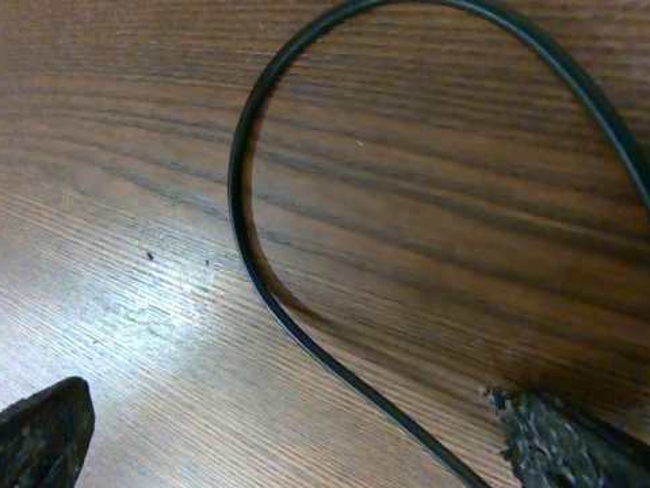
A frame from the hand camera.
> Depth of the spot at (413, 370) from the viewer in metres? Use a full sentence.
Seen from the camera, the spot at (413, 370) lies at a depth of 0.112m.
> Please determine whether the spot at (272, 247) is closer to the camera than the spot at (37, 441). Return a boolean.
False
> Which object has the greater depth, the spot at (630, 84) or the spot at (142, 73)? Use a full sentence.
Ranking the spot at (630, 84) and the spot at (142, 73) by depth, the farther comes out as the spot at (142, 73).
